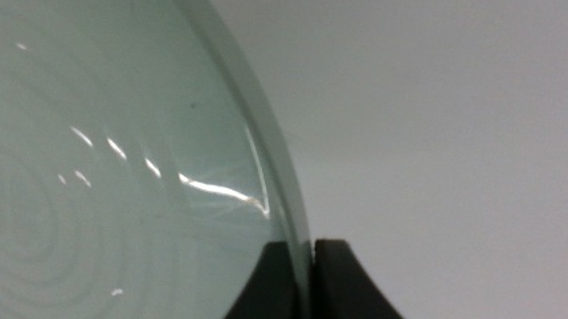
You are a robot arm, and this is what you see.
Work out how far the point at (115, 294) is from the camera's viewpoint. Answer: about 15.3 centimeters
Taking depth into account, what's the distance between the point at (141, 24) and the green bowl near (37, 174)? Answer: about 4.8 centimeters
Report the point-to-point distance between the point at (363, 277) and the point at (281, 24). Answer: about 15.1 centimeters
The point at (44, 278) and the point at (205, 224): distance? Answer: about 5.0 centimeters
